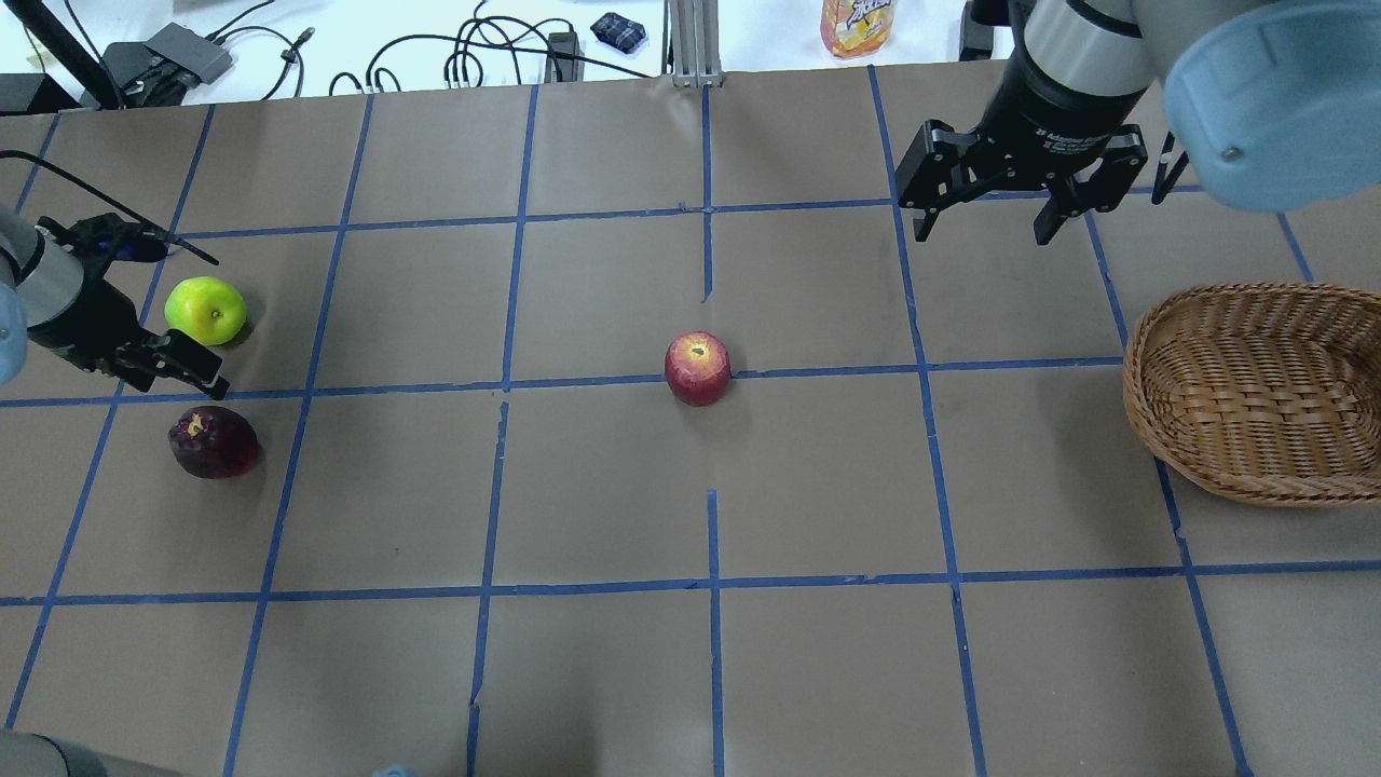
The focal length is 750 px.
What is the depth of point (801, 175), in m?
1.00
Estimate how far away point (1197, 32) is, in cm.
27.5
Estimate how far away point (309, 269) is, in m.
0.98
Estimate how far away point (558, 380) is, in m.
0.90
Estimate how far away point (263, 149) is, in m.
1.07
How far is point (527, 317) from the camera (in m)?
0.93
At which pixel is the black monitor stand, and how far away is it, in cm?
(19, 94), 117.6 cm
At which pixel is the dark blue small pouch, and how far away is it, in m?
(620, 33), 1.203 m
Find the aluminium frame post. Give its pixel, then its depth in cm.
(691, 51), 100.8 cm
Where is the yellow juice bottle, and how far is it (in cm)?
(849, 29), 113.6 cm
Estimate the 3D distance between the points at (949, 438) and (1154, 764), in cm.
35.3
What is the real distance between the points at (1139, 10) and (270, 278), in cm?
99.5
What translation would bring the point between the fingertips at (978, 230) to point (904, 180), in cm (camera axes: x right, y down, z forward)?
-7.4, -1.9, -6.7
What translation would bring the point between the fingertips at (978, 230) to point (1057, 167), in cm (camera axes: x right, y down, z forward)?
0.1, -1.1, -12.4
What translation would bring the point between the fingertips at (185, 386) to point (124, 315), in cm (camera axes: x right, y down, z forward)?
2.3, -6.3, -11.4
